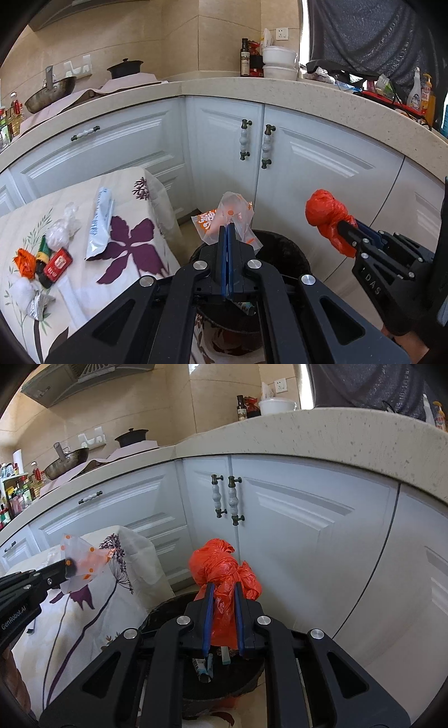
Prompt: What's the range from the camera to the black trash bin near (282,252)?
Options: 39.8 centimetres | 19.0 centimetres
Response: 39.8 centimetres

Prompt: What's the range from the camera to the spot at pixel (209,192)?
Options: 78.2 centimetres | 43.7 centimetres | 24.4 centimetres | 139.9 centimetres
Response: 78.2 centimetres

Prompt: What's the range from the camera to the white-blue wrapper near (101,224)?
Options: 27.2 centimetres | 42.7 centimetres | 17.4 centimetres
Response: 17.4 centimetres

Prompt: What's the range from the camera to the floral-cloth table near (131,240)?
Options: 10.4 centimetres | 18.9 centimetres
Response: 18.9 centimetres

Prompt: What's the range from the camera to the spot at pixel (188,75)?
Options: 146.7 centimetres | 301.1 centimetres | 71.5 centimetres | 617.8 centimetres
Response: 71.5 centimetres

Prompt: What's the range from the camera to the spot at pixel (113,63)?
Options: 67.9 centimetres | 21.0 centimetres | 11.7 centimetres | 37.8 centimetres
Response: 67.9 centimetres

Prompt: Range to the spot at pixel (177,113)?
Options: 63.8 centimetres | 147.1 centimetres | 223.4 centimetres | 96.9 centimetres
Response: 63.8 centimetres

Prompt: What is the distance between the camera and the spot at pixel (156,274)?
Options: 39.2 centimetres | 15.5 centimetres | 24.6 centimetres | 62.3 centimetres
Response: 15.5 centimetres

